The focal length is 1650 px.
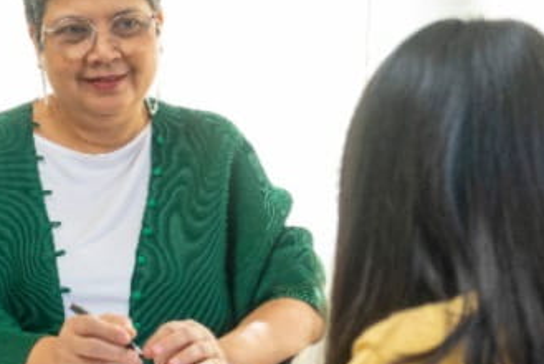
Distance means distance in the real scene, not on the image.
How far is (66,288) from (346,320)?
87 cm

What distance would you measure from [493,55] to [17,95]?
5.84 feet

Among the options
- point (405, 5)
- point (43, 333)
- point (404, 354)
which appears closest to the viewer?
point (404, 354)

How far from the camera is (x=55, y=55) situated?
2082mm

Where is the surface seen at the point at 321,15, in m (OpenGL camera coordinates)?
(0.08, 0.27, -2.67)

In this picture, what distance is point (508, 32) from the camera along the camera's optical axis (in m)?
1.22

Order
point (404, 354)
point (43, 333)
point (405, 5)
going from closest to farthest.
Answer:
point (404, 354), point (43, 333), point (405, 5)

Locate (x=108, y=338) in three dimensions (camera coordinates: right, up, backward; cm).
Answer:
(-18, -17, -181)

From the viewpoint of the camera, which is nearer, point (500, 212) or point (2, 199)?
point (500, 212)

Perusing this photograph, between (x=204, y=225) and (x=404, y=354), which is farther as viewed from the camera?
(x=204, y=225)

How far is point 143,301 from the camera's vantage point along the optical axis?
204 cm

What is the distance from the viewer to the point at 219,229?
2.09 meters

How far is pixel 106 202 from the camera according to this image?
6.90 ft

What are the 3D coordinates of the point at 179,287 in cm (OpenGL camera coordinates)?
(-12, -13, -205)

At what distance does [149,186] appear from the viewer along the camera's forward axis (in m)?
2.10

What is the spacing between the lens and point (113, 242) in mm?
2075

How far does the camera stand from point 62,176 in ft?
6.91

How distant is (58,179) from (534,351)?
109cm

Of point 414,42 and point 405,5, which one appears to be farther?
point 405,5

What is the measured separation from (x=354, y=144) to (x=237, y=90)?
1.49m

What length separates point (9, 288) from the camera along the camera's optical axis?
2.06 metres

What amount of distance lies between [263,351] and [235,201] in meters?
0.26

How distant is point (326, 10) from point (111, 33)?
664 millimetres
